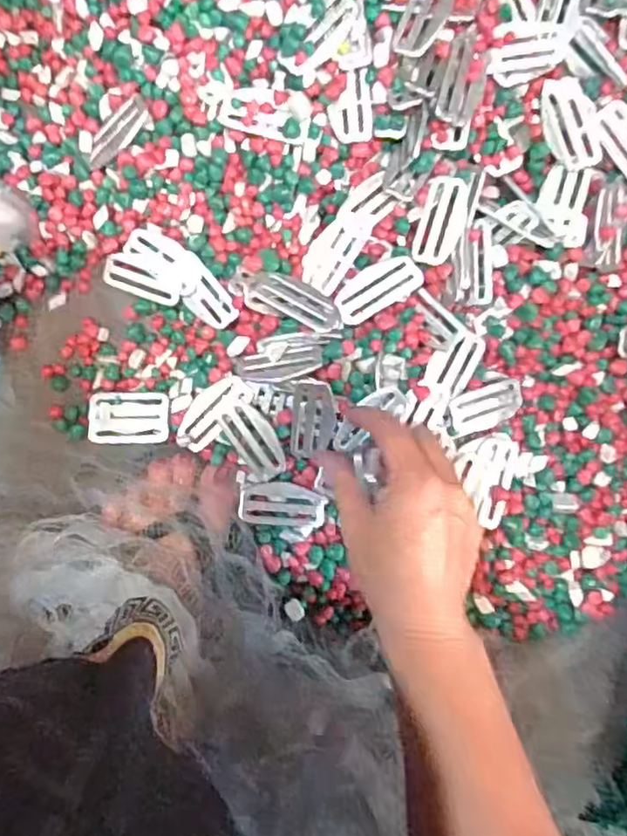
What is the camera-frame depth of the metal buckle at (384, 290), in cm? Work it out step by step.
Edges: (337, 309), (417, 267)
Real size across the line of sight ≈ 6.3 cm
Size in pixels = sqrt((417 - 337)^2 + (309 - 267)^2) = 90 px
Focal length ≈ 630 px
Distance = focal length * real size / size in pixels = 630 * 6.3 / 90 = 44.1 cm
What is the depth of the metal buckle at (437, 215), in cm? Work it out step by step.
Edges: (455, 177), (429, 266)
Real size across the line of sight ≈ 6.2 cm
Size in pixels = sqrt((455 - 429)^2 + (266 - 177)^2) = 93 px
Distance = focal length * real size / size in pixels = 630 * 6.2 / 93 = 42.0 cm
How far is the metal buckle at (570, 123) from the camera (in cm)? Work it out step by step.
Edges: (563, 77), (577, 170)
Real size across the line of sight ≈ 6.4 cm
Size in pixels = sqrt((577 - 563)^2 + (170 - 77)^2) = 94 px
Distance = focal length * real size / size in pixels = 630 * 6.4 / 94 = 42.9 cm
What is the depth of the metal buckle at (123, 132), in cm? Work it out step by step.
Edges: (146, 105), (89, 161)
Real size across the line of sight ≈ 5.5 cm
Size in pixels = sqrt((146 - 89)^2 + (161 - 105)^2) = 80 px
Distance = focal length * real size / size in pixels = 630 * 5.5 / 80 = 43.3 cm
